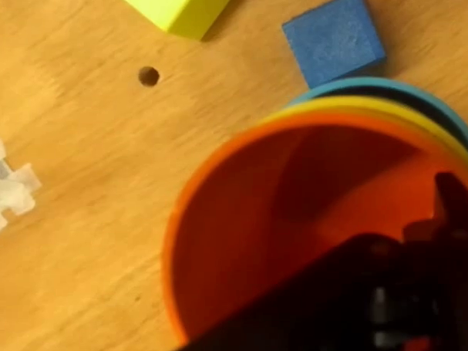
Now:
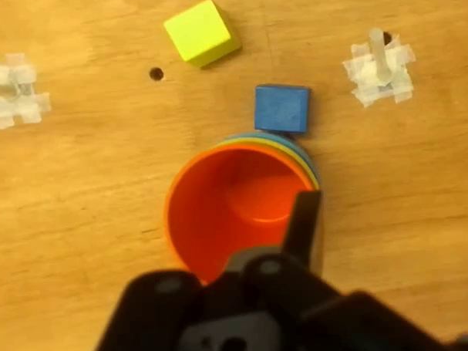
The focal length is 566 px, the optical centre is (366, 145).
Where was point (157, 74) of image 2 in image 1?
[150, 76]
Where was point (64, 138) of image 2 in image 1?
[73, 215]
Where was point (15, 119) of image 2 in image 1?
[5, 215]
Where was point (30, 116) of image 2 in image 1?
[20, 203]
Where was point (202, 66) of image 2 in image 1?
[202, 37]
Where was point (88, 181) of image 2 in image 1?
[127, 260]
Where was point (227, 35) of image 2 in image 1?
out of view
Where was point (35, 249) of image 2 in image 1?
out of view
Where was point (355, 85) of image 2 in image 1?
out of view
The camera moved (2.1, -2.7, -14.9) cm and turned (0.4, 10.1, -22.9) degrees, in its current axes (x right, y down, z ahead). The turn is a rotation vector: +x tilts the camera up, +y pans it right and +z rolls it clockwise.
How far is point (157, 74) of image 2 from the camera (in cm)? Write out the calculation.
Same point in image 1: (150, 76)
Lens distortion: small
With the camera's turn undone = (150, 76) rotated by (-0.4, -10.1, 22.9) degrees = (78, -31)
Parallax in y = -31 − 74 = -105 px
Pixels from centre = -31 − 145 = -176 px
Depth = (focal length × move down − pixels from centre × move ahead) ÷ parallax = (566 × (-2.7) − (-176) × (-14.9)) ÷ (-105) = (-1528.2 − 2622.4) ÷ (-105) = -4150.6 ÷ (-105) = 39.5 cm
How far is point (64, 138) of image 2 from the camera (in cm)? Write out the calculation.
Same point in image 1: (73, 215)
Lens distortion: small
With the camera's turn undone = (73, 215) rotated by (-0.4, -10.1, 22.9) degrees = (-71, 72)
Parallax in x = -71 − 64 = -135 px
Pixels from centre = -71 − 366 = -437 px
Depth = (focal length × move right − pixels from centre × move ahead) ÷ parallax = (566 × 2.1 − (-437) × (-14.9)) ÷ (-135) = (1188.6 − 6511.3) ÷ (-135) = -5322.7 ÷ (-135) = 39.4 cm
